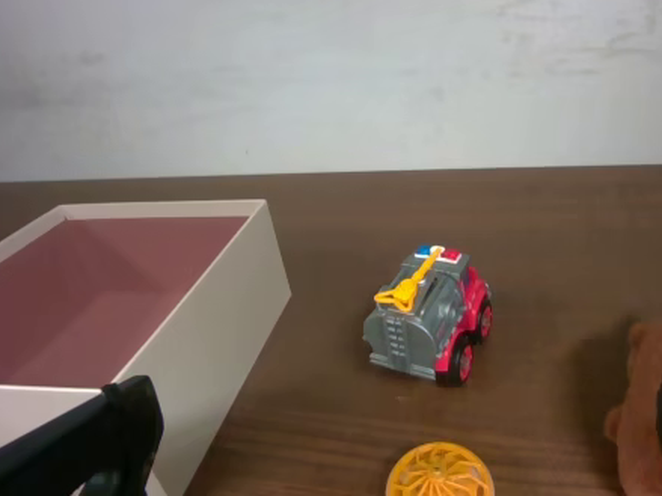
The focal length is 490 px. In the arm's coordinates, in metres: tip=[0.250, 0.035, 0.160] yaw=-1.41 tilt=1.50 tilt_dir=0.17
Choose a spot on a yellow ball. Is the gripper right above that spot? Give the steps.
Yellow ball: pixel (442, 472)
Going straight down, the gripper lands: below the image
Offset right in the image ≈ 0.008 m
Offset up in the image ≈ 0.085 m
Image right, in the arm's axes = (cos(yaw), sin(yaw)) = (cos(-1.41), sin(-1.41)) = (0.160, -0.987)
Image up, in the arm's axes = (-sin(yaw), cos(yaw)) = (0.987, 0.160)
Move = offset right × image right + offset up × image up = 0.008 × (0.160, -0.987) + 0.085 × (0.987, 0.160) = (0.085, 0.006) m
Target = tip + move = (0.250, 0.035) + (0.085, 0.006) = (0.335, 0.041) m
Distance to move = √(0.085² + 0.006²) = 0.085 m
Lined up (within 0.02 m)? 0.085 ≥ 0.02, so no
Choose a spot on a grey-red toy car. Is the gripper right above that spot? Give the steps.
Grey-red toy car: pixel (432, 315)
Going straight down, the gripper lands: below the image
Offset right in the image ≈ 0.009 m
Offset up in the image ≈ 0.163 m
Image right, in the arm's axes = (cos(yaw), sin(yaw)) = (cos(-1.41), sin(-1.41)) = (0.160, -0.987)
Image up, in the arm's axes = (-sin(yaw), cos(yaw)) = (0.987, 0.160)
Move = offset right × image right + offset up × image up = 0.009 × (0.160, -0.987) + 0.163 × (0.987, 0.160) = (0.162, 0.017) m
Target = tip + move = (0.250, 0.035) + (0.162, 0.017) = (0.412, 0.052) m
Distance to move = √(0.162² + 0.017²) = 0.163 m
Lined up (within 0.02 m)? 0.163 ≥ 0.02, so no
